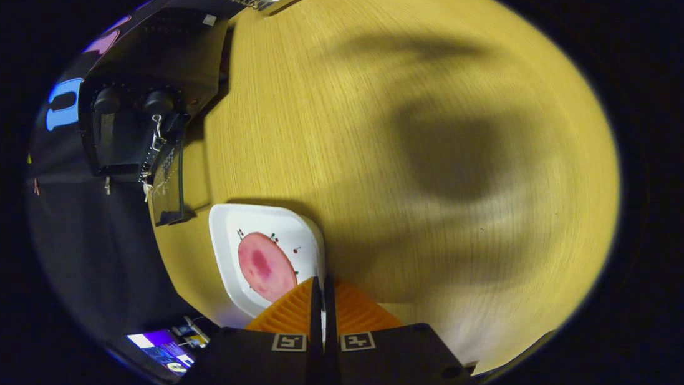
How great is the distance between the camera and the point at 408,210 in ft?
0.420

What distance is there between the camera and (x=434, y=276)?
4.97 inches

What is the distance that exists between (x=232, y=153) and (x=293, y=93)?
99 millimetres

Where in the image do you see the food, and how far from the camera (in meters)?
(266,265), 0.169 meters

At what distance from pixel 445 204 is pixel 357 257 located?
0.258 ft

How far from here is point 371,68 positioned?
120 mm

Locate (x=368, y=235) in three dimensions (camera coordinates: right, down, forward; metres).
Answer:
(0.019, 0.036, 0.142)

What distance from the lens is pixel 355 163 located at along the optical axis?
138mm

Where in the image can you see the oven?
(133, 125)

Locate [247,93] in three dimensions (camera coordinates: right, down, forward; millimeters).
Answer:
(-96, -118, 168)

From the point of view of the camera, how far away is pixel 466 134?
0.105 meters

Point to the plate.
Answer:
[295,228]

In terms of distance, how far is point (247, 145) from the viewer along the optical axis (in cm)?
17.9

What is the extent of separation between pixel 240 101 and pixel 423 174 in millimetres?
192

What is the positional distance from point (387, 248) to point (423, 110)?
0.111 metres

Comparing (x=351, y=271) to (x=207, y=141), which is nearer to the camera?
(x=351, y=271)

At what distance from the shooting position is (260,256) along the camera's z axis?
0.170 m

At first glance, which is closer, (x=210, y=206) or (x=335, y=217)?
(x=335, y=217)

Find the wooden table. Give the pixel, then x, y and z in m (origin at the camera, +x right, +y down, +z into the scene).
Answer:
(420, 118), at (0.052, -0.054, 0.114)

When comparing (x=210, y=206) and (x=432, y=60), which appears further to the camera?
(x=210, y=206)

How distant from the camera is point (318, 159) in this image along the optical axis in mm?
149
